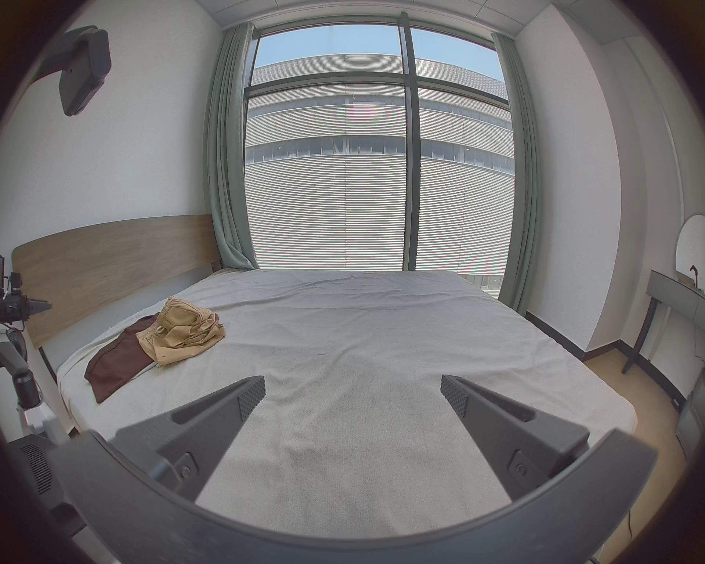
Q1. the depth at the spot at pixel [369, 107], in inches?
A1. 47.5 in

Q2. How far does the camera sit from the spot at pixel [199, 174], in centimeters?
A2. 118.3 cm

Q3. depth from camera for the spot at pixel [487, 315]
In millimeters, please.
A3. 723 mm

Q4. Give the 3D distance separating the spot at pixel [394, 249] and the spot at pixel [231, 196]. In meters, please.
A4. 1.379 m

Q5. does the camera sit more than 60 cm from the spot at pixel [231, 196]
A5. Yep

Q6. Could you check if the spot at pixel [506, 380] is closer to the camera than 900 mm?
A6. Yep

